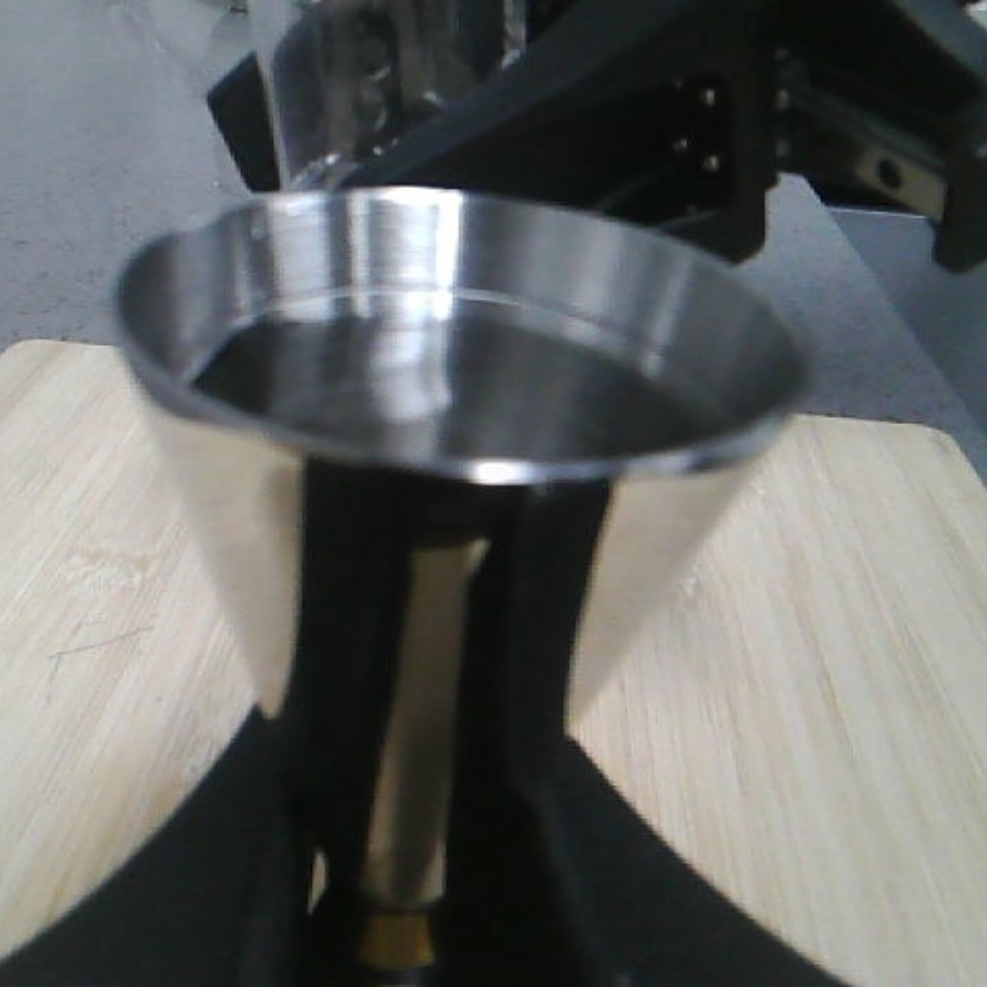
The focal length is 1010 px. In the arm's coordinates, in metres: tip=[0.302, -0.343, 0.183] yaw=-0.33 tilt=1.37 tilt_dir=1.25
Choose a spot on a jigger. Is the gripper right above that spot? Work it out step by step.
Jigger: at (459, 422)
Spot straight below the gripper: (400, 740)
Offset right in the picture ~ 0.004 m
Offset up in the picture ~ -0.004 m
Picture right, in the arm's axes = (cos(yaw), sin(yaw)) = (cos(-0.33), sin(-0.33)) = (0.946, -0.324)
Picture up, in the arm's axes = (-sin(yaw), cos(yaw)) = (0.324, 0.946)
Move = offset right * picture right + offset up * picture up = 0.004 * (0.946, -0.324) + (-0.004) * (0.324, 0.946) = (0.002, -0.005) m
New position = tip + move = (0.302, -0.343) + (0.002, -0.005) = (0.304, -0.348) m
Length of the move = sqrt(0.002**2 + (-0.005)**2) = 0.005 m
Lined up (within 0.02 m)? 0.005 < 0.02, so yes
